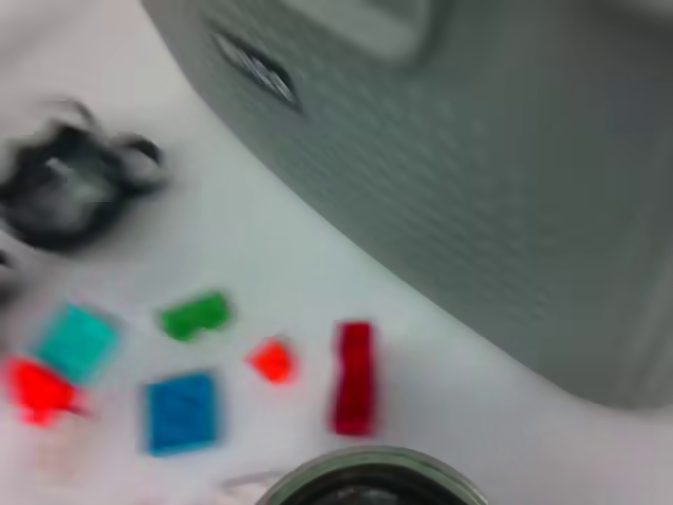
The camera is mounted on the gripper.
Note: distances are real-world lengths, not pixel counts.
distance from point 242,326 to point 406,240 is roughly 4 inches
distance from point 343,397 to point 524,484 is roughly 3 inches
distance from point 378,33 to point 85,59 is roughly 14 inches
The distance from the camera to point 343,397 minus the distance to point 378,33 comes out to 5 inches.
Along the camera's viewing axis, point 85,59 is 17 inches out.
From the viewpoint of this photo, point 587,379 is 9 inches away.
In the comparison between point 242,326 and point 524,484, the closer to the camera is point 524,484.
